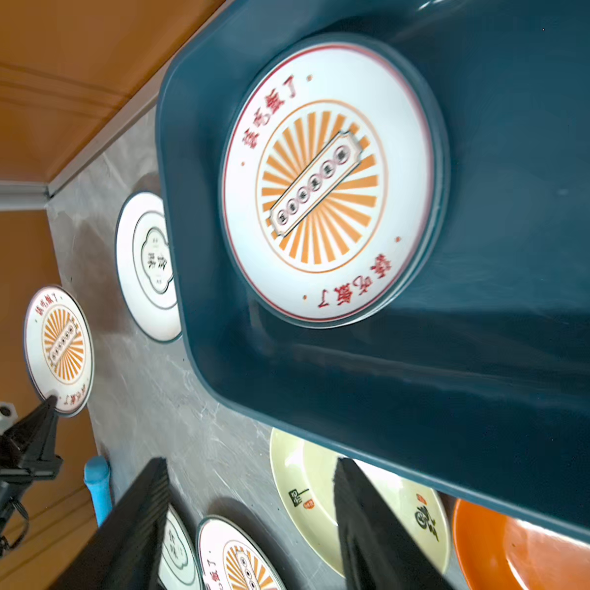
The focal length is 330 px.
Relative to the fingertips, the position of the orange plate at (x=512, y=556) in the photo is lower.
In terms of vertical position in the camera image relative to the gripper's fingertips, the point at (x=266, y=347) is further up.
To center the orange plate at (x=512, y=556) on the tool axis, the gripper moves 16.4 cm right and 14.5 cm down.
